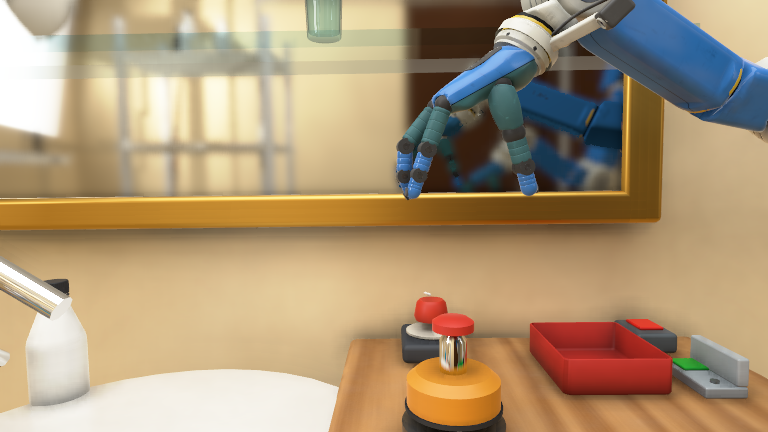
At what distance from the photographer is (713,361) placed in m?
0.594

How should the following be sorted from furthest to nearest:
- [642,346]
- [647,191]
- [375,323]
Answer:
[375,323] → [647,191] → [642,346]

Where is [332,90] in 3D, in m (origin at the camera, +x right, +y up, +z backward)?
(-0.078, 0.189, -0.718)

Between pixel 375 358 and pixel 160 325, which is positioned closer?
pixel 375 358

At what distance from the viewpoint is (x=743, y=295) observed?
791 millimetres

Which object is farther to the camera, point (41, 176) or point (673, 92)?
point (41, 176)

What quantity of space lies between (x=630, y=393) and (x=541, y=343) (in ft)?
0.397

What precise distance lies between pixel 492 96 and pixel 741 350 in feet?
2.277

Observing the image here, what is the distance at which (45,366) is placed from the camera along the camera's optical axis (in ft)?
1.867

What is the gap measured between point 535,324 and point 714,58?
40.7cm

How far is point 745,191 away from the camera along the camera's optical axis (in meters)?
0.778

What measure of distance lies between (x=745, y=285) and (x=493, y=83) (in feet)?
2.130

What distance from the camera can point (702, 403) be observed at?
0.546 meters

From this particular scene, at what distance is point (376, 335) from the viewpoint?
0.806 m

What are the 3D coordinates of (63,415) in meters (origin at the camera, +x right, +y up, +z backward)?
(-0.368, -0.229, -0.548)

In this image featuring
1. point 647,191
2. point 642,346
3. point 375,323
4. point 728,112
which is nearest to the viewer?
point 728,112

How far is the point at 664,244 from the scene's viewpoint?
78.7cm

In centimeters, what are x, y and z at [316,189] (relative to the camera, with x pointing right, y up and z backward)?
(-10.3, 4.1, -73.0)

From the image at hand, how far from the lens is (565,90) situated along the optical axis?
0.713 meters

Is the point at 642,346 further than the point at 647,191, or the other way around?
the point at 647,191

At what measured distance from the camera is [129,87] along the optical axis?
72.3cm

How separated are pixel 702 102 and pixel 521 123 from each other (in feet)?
0.763

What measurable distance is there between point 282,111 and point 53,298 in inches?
16.04
